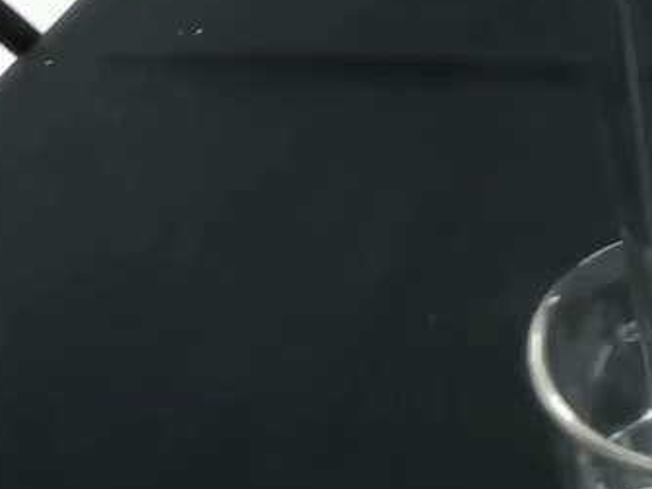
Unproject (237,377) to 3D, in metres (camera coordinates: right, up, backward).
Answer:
(-0.030, -0.045, -0.402)

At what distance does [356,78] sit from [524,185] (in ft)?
0.364

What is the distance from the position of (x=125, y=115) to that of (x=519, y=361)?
244 mm

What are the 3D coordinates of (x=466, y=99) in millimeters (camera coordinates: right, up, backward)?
(58, 59, -482)

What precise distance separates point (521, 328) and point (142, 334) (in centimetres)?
13.7

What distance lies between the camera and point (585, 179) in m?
0.428

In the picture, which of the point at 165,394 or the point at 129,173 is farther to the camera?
the point at 129,173

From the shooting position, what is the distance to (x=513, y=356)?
1.238 ft

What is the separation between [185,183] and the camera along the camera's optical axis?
49.0 centimetres

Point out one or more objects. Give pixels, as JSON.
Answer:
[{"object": "rod", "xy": [633, 144]}]

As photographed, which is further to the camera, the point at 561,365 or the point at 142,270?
the point at 142,270

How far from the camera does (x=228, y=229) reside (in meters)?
0.460

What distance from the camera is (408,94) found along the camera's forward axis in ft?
1.626

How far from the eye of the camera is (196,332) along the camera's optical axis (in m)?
0.423

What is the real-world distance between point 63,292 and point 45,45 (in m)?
0.195

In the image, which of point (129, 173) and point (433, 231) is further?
point (129, 173)

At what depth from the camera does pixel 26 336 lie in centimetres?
44.6

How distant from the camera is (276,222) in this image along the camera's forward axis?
45.7cm
